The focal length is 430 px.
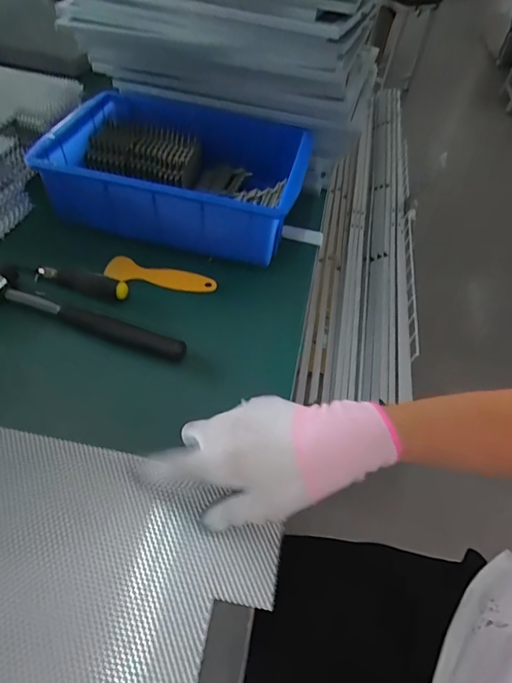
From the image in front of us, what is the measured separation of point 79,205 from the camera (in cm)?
49.2

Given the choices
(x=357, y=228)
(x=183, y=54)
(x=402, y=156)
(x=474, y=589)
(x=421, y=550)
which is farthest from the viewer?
(x=402, y=156)

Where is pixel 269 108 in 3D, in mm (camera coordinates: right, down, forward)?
(17, -302, 554)

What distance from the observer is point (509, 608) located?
371mm

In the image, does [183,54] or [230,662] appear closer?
[230,662]

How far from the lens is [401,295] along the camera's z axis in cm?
78.4

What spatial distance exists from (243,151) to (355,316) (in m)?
0.34

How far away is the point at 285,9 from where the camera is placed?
1.533 feet

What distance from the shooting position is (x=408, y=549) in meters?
0.49

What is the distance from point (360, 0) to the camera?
1.417 ft

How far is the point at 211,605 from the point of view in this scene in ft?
0.95

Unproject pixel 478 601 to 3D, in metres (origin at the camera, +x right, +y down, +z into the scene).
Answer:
(0.206, 0.241, 0.396)

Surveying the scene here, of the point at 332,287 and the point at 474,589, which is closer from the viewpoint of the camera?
the point at 474,589

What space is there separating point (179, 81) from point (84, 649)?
0.61 metres

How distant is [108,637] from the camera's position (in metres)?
0.28

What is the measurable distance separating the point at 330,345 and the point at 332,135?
1.024ft

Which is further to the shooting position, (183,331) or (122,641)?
(183,331)

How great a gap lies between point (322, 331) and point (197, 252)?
0.28 metres

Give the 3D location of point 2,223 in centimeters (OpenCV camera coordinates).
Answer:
(-29.6, -13.8, 50.0)

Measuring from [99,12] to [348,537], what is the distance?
69.1cm

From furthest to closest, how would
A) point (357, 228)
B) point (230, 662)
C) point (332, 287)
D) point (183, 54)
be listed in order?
point (357, 228) → point (332, 287) → point (183, 54) → point (230, 662)

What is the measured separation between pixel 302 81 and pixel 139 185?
22.8 cm

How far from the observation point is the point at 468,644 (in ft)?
1.22
